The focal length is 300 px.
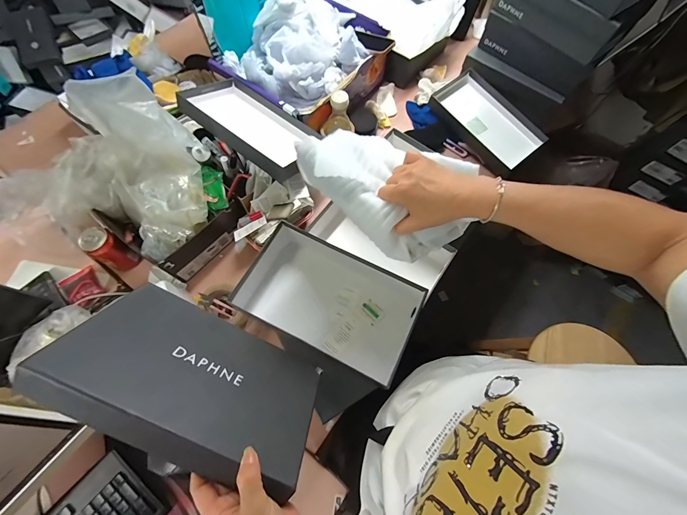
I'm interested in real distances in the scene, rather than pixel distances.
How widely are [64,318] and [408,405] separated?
664mm

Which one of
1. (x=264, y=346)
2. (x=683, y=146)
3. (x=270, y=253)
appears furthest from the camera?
(x=683, y=146)

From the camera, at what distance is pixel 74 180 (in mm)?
581

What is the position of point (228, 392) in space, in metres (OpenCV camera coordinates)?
(-0.142, 0.166, 0.368)

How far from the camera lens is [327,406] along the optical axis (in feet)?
1.692

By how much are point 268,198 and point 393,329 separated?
388 mm

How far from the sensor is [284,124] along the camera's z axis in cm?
71.9

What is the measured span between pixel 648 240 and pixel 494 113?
705 mm

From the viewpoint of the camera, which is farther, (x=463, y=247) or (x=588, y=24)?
(x=463, y=247)

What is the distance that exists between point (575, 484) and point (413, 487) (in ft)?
0.524

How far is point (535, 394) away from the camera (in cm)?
24.3

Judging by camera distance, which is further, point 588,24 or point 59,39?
point 59,39

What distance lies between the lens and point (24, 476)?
0.446 metres

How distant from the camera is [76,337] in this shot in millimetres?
329

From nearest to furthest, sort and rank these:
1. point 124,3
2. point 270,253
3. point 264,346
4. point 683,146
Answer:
point 264,346 < point 270,253 < point 683,146 < point 124,3

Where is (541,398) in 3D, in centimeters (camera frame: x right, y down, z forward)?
(15.7, 11.2, 23.7)

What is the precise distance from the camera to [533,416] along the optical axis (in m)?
0.230

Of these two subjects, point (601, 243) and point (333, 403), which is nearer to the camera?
point (601, 243)

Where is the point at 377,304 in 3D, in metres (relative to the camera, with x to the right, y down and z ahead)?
(0.067, 0.091, 0.584)

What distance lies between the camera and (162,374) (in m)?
0.348

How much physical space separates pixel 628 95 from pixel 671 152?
0.292 meters

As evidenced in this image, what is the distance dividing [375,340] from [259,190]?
1.320 feet

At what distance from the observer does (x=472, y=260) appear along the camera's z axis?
123.6cm
